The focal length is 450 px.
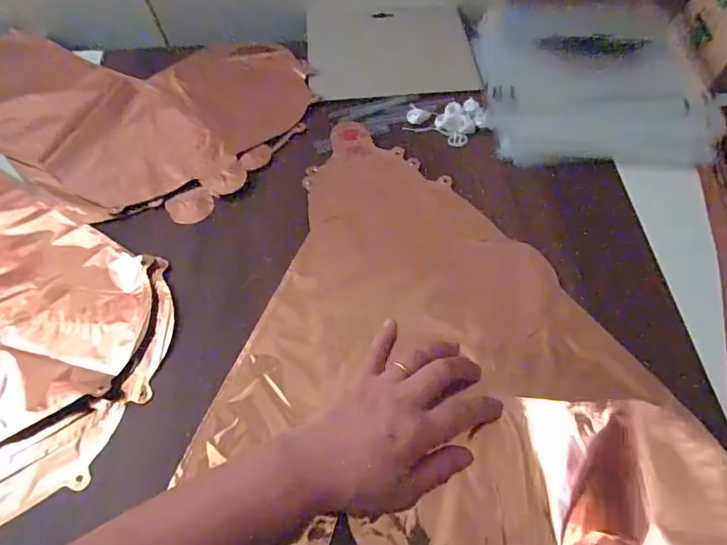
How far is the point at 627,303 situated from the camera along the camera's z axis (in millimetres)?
376

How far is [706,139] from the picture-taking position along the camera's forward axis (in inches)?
17.25

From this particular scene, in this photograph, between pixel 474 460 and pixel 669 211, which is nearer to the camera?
pixel 474 460

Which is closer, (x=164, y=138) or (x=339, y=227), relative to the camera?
(x=339, y=227)

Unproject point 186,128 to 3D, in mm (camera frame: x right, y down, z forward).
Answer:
(-188, -153, 498)

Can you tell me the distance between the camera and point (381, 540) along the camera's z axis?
0.976ft

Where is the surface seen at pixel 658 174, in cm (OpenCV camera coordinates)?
(29.7, -9.8, 43.8)

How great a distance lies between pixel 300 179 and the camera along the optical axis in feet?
1.49

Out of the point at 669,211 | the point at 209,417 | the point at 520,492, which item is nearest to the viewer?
the point at 520,492

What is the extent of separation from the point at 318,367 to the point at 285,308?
2.48 inches

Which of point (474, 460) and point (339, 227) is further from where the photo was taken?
point (339, 227)

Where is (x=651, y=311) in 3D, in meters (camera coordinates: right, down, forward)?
(0.247, 0.033, 0.372)

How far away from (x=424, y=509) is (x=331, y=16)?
568mm

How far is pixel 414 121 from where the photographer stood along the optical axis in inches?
19.16

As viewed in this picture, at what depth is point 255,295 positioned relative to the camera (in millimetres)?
396

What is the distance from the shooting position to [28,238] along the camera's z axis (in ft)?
1.44

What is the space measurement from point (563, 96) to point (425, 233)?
0.740 feet

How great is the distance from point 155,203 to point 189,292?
11.2 cm

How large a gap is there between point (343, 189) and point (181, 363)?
214 millimetres

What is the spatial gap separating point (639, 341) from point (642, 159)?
20.1 centimetres

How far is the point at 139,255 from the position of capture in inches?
16.26

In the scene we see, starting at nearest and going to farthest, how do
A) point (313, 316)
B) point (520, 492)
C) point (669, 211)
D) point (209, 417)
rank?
point (520, 492) → point (209, 417) → point (313, 316) → point (669, 211)

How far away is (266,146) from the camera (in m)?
0.48
